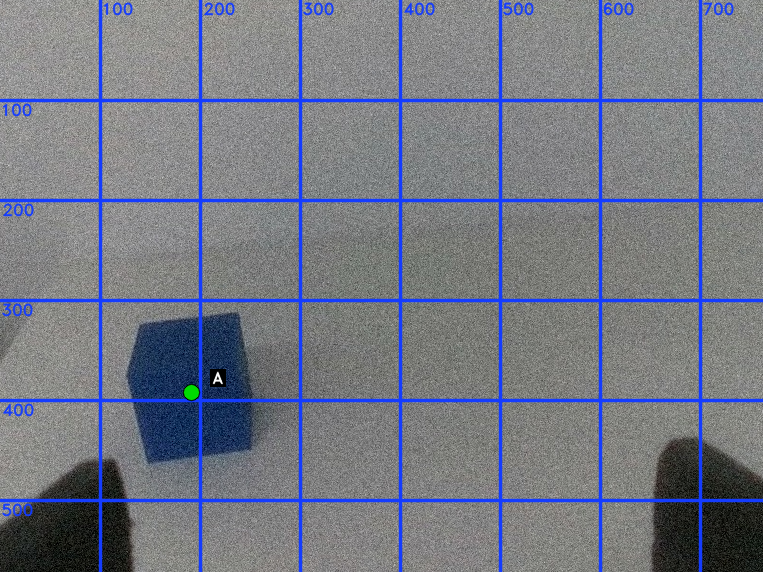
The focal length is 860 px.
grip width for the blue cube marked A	5.4 cm
